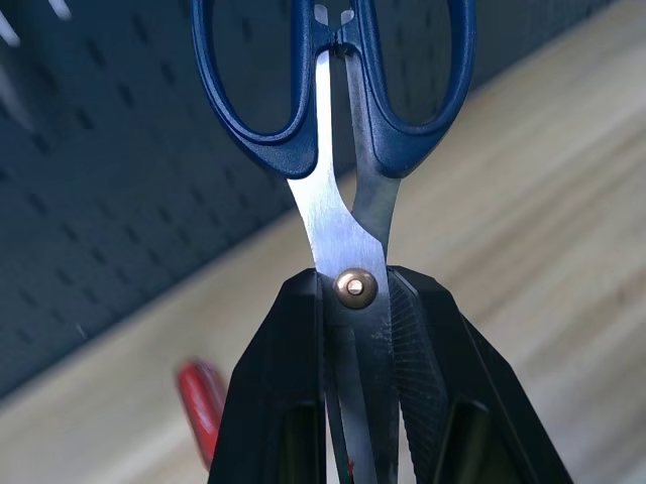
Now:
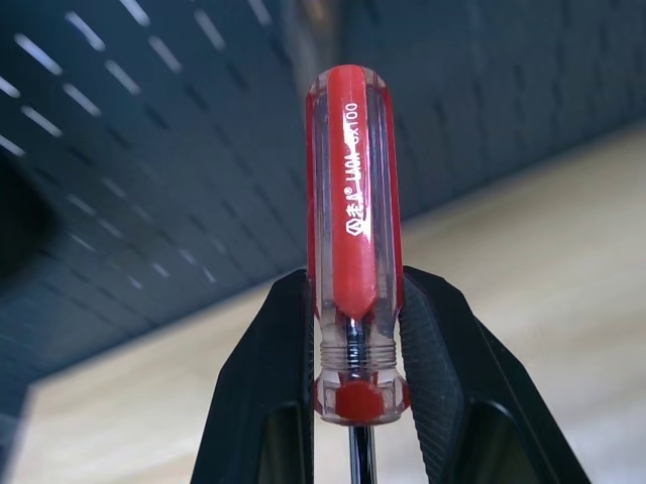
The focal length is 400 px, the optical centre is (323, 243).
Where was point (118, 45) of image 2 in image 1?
out of view
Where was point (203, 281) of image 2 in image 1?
[4, 361]
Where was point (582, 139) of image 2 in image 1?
hidden
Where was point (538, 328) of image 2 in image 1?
hidden
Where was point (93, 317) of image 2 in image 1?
out of view
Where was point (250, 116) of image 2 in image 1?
[0, 172]
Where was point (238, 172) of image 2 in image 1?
[7, 234]
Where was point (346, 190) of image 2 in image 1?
moved
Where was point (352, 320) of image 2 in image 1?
moved
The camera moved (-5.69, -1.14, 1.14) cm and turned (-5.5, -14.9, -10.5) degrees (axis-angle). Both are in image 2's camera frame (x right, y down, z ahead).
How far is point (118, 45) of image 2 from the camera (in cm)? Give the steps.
Same point in image 1: out of view, so can't triangulate
Depth: about 17.7 cm
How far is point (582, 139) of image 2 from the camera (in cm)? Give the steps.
Same point in image 1: hidden, so can't triangulate
Depth: about 26.6 cm
